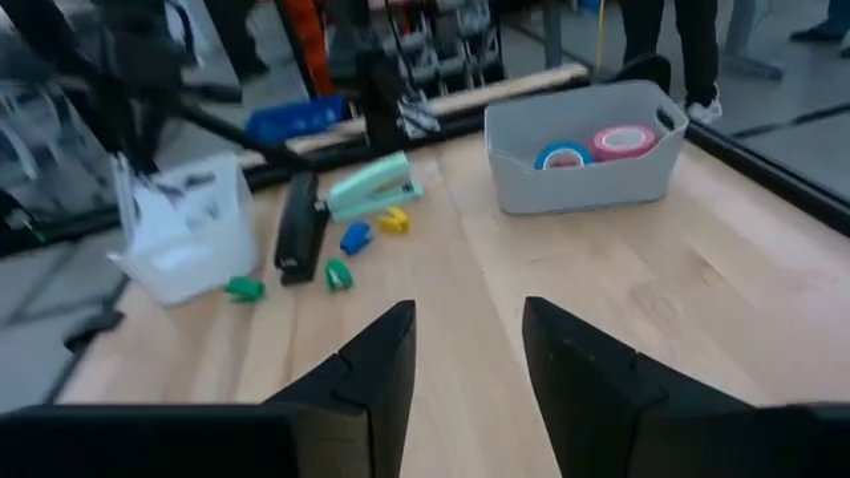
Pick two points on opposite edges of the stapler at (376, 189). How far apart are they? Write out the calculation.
Actual size: about 11.0 cm
Edge pixels: (330, 212), (409, 174)
Size in the image = sqrt((409 - 330)^2 + (212 - 174)^2) = 88 px
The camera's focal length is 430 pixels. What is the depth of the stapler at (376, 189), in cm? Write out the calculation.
Distance = focal length * actual size / size in the image = 430 * 11.0 / 88 = 53.8 cm
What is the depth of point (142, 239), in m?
0.510
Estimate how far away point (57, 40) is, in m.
0.505
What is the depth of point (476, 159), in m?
0.601
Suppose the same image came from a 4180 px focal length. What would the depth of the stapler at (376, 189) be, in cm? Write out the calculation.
Distance = focal length * actual size / size in the image = 4180 * 11.0 / 88 = 522.5 cm
